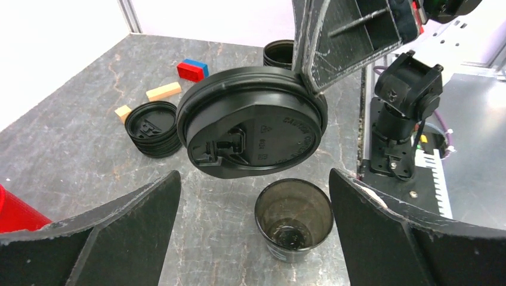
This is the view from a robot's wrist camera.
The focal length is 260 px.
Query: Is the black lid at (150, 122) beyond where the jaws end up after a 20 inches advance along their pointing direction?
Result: no
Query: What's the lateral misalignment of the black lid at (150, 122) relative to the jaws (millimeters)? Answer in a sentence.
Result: The side-to-side move that centers the gripper on the black lid at (150, 122) is 184 millimeters to the left.
